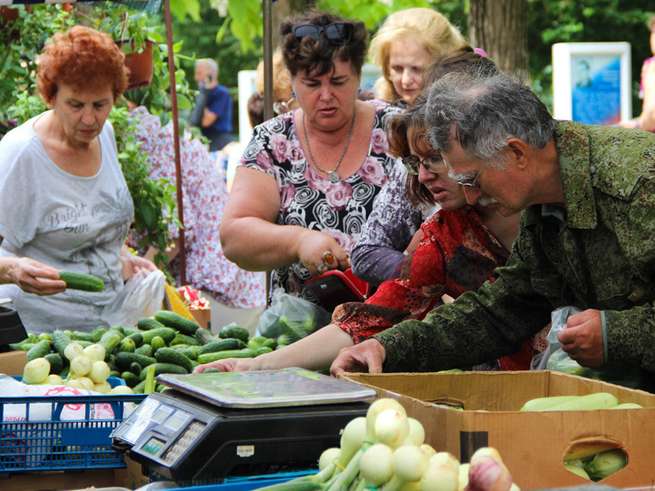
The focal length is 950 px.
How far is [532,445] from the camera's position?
1.63 m

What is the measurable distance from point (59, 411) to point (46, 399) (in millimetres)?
42

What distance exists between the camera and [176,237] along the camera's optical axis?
626 cm

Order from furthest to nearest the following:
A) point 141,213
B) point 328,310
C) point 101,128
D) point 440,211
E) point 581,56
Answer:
point 581,56, point 141,213, point 101,128, point 328,310, point 440,211

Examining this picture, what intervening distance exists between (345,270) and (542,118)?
1156 mm

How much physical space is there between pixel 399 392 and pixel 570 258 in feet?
1.93

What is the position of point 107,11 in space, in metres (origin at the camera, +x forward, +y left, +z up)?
(6.25, 1.43, 1.52)

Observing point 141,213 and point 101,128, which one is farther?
point 141,213

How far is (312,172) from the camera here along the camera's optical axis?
3.59m

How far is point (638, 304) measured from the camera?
7.42ft

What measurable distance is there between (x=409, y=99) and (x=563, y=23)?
17.5m

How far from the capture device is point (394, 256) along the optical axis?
122 inches

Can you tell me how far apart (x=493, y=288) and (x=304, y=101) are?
4.24ft

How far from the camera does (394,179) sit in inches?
129

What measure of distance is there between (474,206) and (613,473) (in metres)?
1.25

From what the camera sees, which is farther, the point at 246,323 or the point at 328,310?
the point at 246,323

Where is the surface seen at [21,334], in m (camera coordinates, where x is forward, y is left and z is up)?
(3.29, 1.04, -0.30)

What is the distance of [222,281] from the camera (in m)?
6.51

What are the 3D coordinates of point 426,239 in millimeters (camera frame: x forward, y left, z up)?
(2819, -293, 17)

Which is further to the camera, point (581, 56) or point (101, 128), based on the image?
point (581, 56)

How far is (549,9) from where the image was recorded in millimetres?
19913

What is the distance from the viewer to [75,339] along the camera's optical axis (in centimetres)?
364

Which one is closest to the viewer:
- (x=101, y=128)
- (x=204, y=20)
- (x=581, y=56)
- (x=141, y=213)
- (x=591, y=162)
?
(x=591, y=162)
